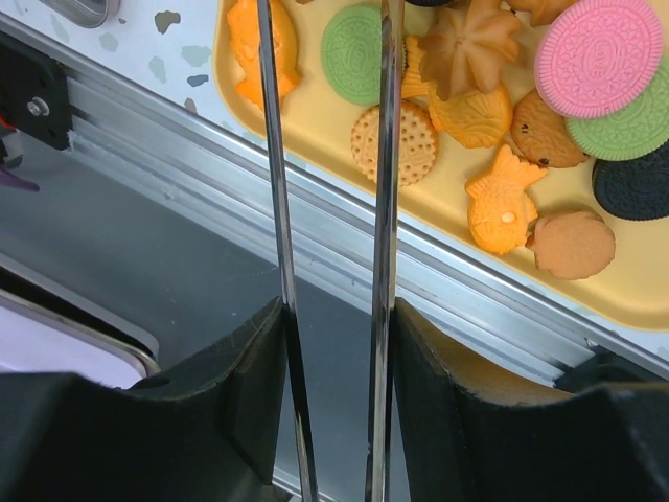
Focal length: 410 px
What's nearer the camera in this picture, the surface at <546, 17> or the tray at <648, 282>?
The surface at <546, 17> is nearer.

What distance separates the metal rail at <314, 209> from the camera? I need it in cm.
Its depth is about 28 centimeters.

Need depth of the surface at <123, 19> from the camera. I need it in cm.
Somewhere near 24 centimeters.

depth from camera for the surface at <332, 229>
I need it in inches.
11 inches or so.

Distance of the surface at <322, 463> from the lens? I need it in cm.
53 centimeters.

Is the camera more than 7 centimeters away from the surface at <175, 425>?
No.

